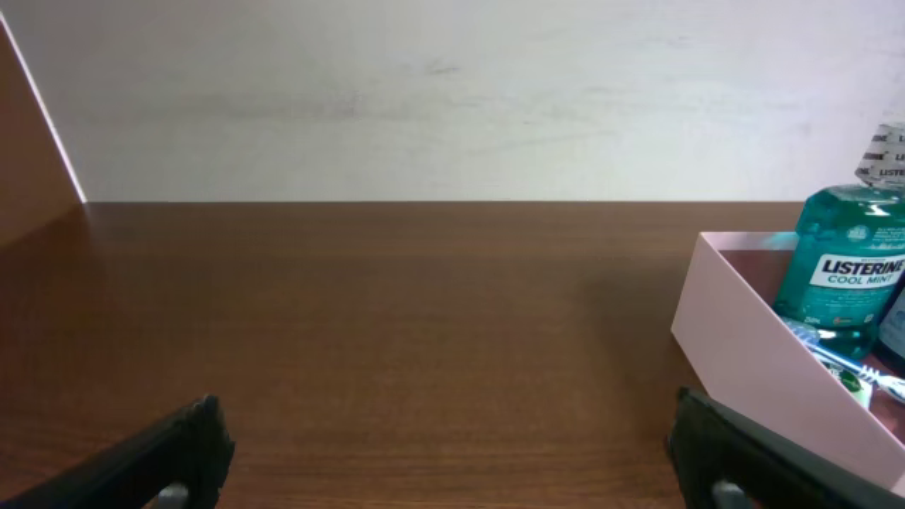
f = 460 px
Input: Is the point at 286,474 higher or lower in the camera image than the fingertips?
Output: Lower.
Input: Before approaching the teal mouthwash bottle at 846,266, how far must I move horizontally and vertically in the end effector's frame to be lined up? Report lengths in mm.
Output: 258 mm to the right, 65 mm down.
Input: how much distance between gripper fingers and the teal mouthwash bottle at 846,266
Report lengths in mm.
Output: About 329 mm.
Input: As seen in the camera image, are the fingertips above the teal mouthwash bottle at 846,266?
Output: No.
